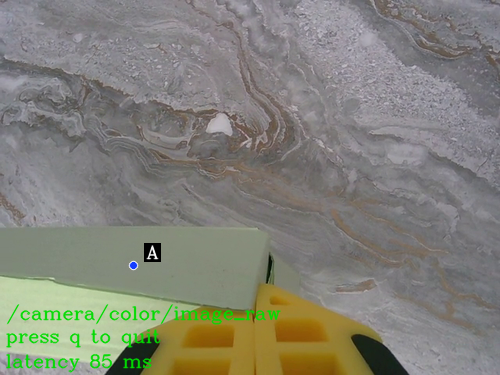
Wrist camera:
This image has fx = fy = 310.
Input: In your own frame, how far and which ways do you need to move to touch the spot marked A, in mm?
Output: Left: 38mm, up: 9mm, forward: 7mm.
